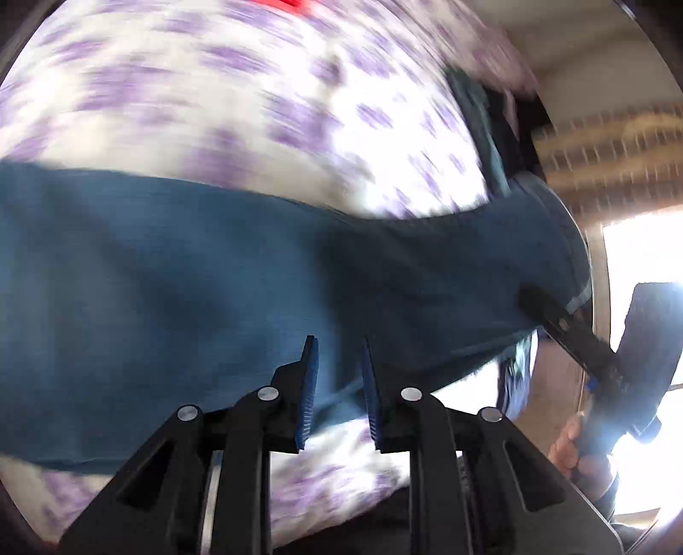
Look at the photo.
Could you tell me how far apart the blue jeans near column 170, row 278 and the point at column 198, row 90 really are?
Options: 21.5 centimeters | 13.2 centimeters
13.2 centimeters
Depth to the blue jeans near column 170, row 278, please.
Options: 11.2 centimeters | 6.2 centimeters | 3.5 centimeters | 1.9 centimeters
11.2 centimeters
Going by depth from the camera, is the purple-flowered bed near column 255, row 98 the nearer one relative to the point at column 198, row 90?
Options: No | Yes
No
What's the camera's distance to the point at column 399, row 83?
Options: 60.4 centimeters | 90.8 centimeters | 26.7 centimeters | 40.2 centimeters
26.7 centimeters
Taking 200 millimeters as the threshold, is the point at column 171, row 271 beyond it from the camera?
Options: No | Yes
No
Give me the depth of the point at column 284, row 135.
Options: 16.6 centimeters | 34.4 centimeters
16.6 centimeters
